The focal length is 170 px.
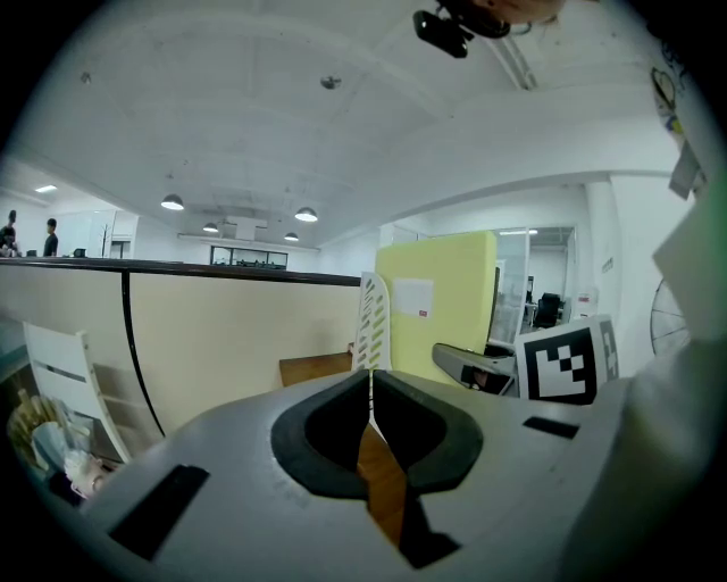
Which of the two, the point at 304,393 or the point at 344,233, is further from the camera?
the point at 344,233

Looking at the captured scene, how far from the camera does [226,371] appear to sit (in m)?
0.420

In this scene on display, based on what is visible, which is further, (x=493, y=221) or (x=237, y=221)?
(x=237, y=221)

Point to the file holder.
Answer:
(373, 325)

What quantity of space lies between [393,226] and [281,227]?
13.549ft

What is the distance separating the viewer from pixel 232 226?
495.9 cm

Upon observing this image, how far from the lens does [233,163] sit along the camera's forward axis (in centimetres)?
273.4

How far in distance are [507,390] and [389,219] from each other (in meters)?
3.397

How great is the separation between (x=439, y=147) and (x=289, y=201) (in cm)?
423.8

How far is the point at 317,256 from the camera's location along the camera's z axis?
6.041 m

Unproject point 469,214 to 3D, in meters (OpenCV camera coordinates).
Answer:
(2.428, -1.770, 3.486)

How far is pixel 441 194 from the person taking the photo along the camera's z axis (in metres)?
2.110

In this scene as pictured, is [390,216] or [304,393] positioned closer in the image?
[304,393]

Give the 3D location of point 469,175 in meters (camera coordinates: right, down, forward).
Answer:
(1.305, -1.441, 1.737)

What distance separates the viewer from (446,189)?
2.031 m

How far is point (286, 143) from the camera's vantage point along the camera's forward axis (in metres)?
2.539

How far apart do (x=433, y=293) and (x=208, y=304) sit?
0.563m

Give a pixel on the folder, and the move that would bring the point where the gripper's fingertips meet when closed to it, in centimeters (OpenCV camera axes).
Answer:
[437, 301], offset (8.9, -3.7, 11.2)

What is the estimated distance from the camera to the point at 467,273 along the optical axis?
0.192m
